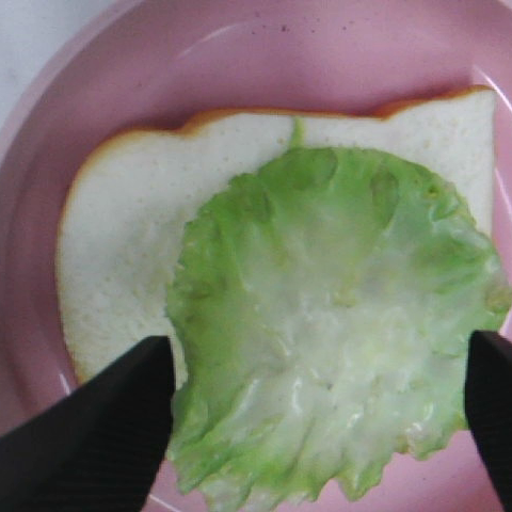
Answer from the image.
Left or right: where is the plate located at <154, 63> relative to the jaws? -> Left for the plate located at <154, 63>.
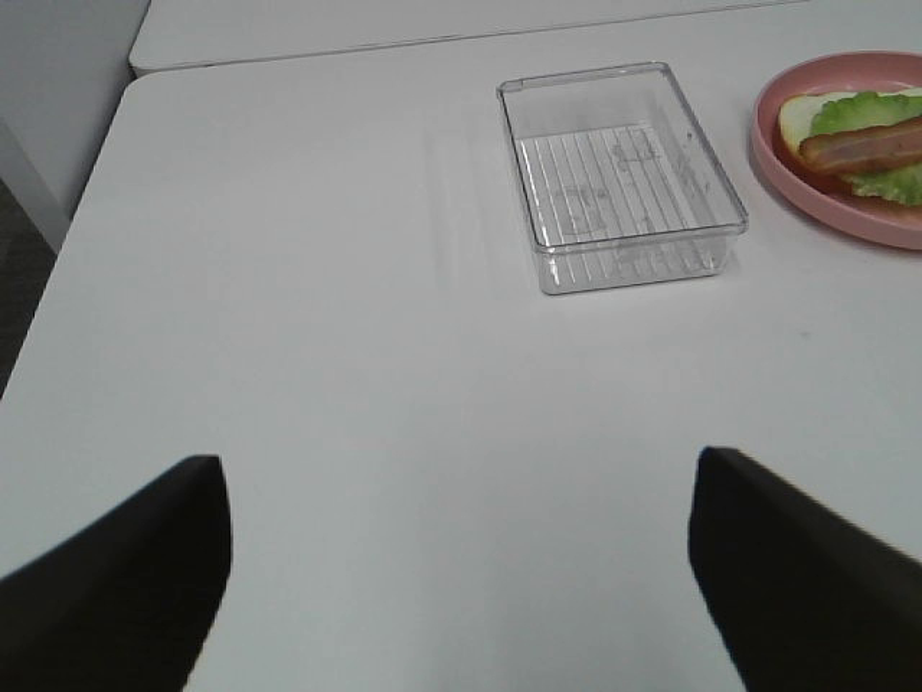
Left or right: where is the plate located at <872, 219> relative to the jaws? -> Right for the plate located at <872, 219>.
